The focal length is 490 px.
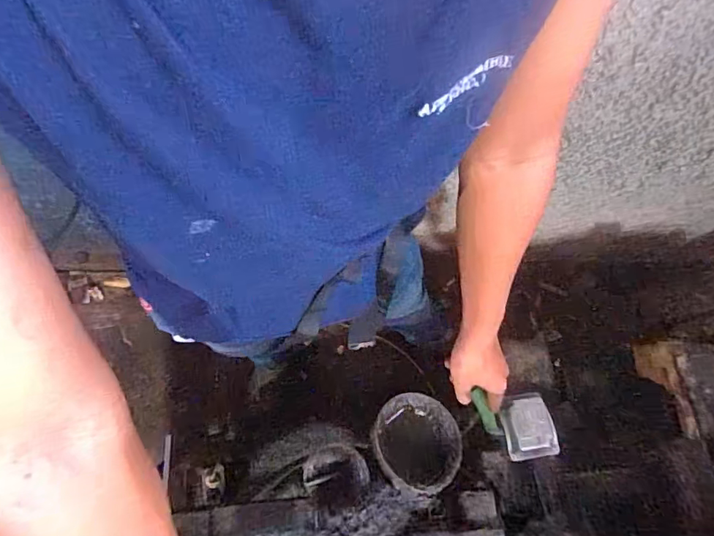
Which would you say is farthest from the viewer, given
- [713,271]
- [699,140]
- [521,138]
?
[713,271]

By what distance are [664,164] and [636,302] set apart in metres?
0.537

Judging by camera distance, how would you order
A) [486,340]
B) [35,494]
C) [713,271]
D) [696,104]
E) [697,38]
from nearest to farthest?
[35,494] → [486,340] → [697,38] → [696,104] → [713,271]

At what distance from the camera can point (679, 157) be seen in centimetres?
104.4

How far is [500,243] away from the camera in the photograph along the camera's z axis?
1.563 ft

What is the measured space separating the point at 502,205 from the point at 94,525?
0.386 meters

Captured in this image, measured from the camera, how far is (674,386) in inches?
55.24

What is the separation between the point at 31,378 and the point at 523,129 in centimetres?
35.0

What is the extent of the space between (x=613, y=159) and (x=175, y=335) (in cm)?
94.5

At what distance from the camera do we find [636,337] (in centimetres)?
146.2

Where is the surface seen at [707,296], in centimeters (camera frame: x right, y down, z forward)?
(98.7, 8.0, 142.3)

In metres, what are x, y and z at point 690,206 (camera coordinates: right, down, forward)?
(0.822, -0.153, 1.243)

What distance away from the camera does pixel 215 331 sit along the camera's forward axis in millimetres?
518

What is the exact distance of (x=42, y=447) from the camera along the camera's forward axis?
0.232 m

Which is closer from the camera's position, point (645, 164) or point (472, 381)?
point (472, 381)

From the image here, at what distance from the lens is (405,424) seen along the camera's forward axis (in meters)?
0.686

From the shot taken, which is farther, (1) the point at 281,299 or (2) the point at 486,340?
(2) the point at 486,340

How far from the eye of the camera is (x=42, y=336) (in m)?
0.215

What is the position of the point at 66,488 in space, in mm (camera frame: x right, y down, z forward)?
(-149, 113, 243)

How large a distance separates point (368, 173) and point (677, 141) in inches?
37.14

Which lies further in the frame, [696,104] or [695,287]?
[695,287]

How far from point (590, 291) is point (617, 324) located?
0.120 meters

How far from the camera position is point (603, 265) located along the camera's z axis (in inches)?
57.09
